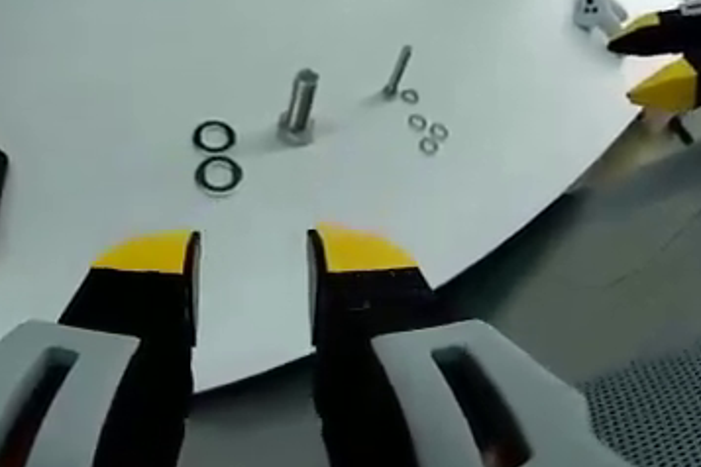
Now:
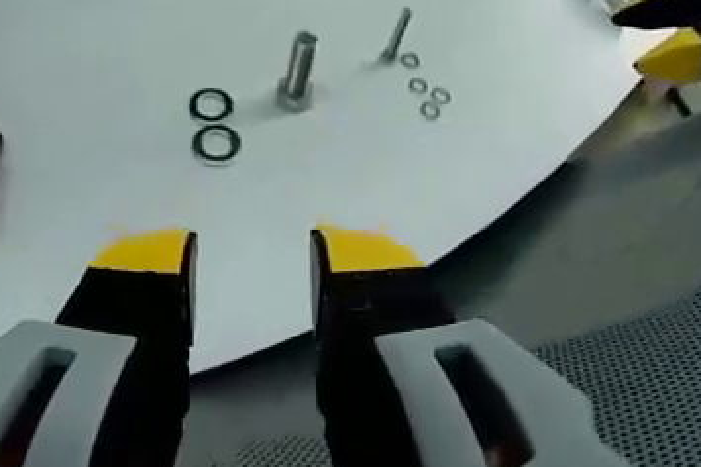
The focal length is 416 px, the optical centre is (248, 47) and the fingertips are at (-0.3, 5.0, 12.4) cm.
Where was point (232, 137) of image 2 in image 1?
[235, 168]
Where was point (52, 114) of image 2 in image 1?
[57, 140]
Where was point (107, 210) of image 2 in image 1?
[108, 232]
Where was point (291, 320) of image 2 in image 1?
[290, 343]
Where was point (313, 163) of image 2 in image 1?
[313, 195]
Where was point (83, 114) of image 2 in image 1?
[88, 141]
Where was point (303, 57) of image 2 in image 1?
[304, 94]
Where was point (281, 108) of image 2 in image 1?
[283, 142]
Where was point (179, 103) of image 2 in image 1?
[183, 134]
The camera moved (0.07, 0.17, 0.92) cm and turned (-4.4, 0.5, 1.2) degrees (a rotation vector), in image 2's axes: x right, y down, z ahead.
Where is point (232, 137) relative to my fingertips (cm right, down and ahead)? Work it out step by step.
Same point in image 1: (235, 168)
Lens distortion: small
With the camera's turn undone = (235, 168) rotated by (4.4, -0.5, -1.2) degrees = (234, 134)
Parallax in y = 134 − 137 = -3 px, too small to triangulate
Depth ≈ 31.3 cm
Right of the camera = (x − centre x) × depth / focal length = (232 − 248) × 31.3 / 416 = -1.2 cm
Down from the camera = (y − centre y) × depth / focal length = (137 − 47) × 31.3 / 416 = 6.8 cm
From the fingertips = (right, down, depth) − fingertips = (-1.2, 6.8, 31.3) − (-0.3, 5.0, 12.4) = (-0.9, 1.8, 18.9) cm
If I closed now, would that point be between the fingertips? no
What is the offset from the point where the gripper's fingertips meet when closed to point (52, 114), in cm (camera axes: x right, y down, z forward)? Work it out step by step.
Same point in image 1: (57, 140)
Lens distortion: too large to triangulate
Depth ≈ 31.5 cm
Right of the camera ≈ -16.3 cm
Down from the camera ≈ 5.6 cm
From the fingertips = (right, down, depth) − fingertips = (-16.3, 5.6, 31.5) − (-0.3, 5.0, 12.4) = (-16.0, 0.6, 19.1) cm
If I closed now, would that point be between the fingertips? no
